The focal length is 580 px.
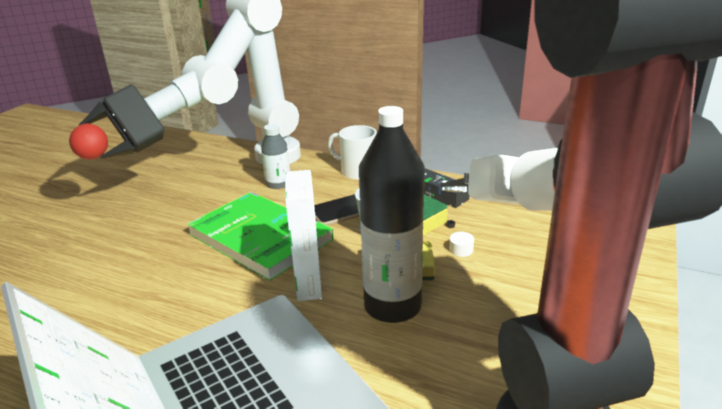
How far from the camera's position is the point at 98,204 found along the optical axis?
1.194 m

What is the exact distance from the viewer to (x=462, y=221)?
108.6cm

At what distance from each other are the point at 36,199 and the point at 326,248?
65.3 centimetres

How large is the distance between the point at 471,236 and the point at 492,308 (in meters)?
0.162

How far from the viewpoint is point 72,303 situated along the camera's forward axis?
918mm

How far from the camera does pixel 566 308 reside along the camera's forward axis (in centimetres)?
53.3

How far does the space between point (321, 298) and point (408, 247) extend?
190mm

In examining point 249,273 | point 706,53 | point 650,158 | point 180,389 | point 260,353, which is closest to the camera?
point 706,53

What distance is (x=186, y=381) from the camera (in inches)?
29.61

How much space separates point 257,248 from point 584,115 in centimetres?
65.8

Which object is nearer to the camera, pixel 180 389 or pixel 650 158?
pixel 650 158

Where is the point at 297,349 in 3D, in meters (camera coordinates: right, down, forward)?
(-0.086, 0.198, 0.796)

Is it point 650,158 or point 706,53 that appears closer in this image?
point 706,53

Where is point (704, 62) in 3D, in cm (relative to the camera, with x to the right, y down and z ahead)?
(106.1, -43.8, 180.3)

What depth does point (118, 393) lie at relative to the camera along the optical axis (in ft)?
2.127

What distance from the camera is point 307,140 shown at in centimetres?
253.6

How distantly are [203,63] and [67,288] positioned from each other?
1.582 feet

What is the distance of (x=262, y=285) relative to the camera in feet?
3.091

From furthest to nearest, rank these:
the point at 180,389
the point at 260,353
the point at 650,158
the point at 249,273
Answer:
the point at 249,273
the point at 260,353
the point at 180,389
the point at 650,158

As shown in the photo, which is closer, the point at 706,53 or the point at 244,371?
the point at 706,53

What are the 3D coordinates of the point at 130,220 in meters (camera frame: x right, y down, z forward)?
(-0.447, 0.031, 1.134)

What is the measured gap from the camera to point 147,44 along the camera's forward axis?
235.7 cm

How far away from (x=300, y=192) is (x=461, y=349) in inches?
12.30
